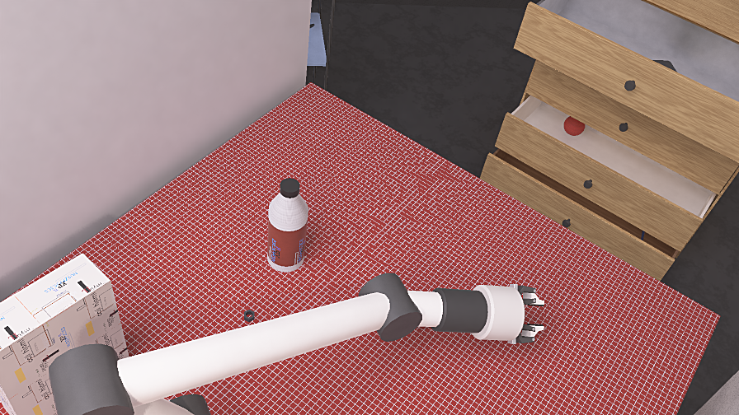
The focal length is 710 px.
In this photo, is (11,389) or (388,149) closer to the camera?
(11,389)

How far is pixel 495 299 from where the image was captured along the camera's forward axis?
3.355ft

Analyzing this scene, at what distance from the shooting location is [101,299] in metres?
0.898

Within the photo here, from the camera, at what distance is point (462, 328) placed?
1016mm

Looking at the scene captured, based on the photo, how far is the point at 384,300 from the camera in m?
0.965

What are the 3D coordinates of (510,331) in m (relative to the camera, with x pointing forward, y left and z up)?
(1.031, -0.203, -0.179)

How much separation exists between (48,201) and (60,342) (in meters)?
0.290

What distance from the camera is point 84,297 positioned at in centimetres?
86.9

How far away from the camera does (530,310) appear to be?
1195 mm

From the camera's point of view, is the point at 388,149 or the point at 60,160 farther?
the point at 388,149

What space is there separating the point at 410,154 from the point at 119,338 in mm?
672

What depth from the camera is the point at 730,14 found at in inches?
77.36

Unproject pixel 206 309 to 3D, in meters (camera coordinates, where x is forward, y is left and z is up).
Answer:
(1.118, 0.255, -0.160)

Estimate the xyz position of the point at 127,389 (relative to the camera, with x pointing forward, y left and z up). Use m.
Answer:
(0.696, 0.236, -0.178)

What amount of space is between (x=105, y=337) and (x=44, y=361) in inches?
3.47

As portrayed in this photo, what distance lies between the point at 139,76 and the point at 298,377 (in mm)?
525

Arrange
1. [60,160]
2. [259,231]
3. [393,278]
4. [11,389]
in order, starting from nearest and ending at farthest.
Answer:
1. [11,389]
2. [393,278]
3. [60,160]
4. [259,231]

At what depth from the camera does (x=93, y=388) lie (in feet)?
2.184

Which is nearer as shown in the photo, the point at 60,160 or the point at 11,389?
the point at 11,389

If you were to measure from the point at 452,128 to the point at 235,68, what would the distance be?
1.497m

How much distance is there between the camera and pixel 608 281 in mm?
1258

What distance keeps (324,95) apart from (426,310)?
65.8cm

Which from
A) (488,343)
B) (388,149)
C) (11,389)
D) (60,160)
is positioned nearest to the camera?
(11,389)
